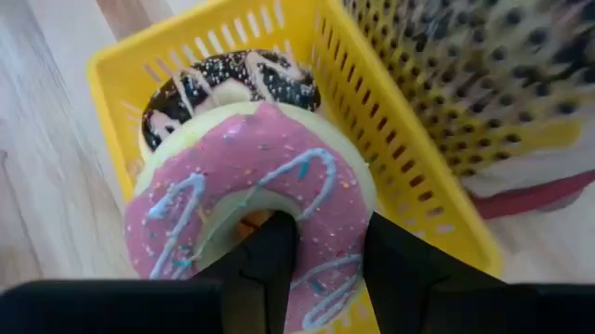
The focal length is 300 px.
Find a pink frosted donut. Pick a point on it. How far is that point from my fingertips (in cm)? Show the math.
Where the fingertips would meet: at (327, 220), depth ≈ 10.9 cm
Pink frosted donut: at (257, 157), depth ≈ 8.1 cm
Ahead = object depth - fingertip depth = 8.1 - 10.9 = -2.8 cm
Right of the fingertips ≈ -2.2 cm
Down from the fingertips ≈ -2.2 cm
Total distance = √(ahead² + right² + down²) = √((-2.8)² + (-2.2)² + (-2.2)²) = 4.2 cm
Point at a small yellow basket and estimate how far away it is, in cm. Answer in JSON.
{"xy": [307, 28], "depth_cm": 16.0}
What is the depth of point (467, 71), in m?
0.105
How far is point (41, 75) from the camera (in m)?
0.215
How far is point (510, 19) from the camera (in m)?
0.084
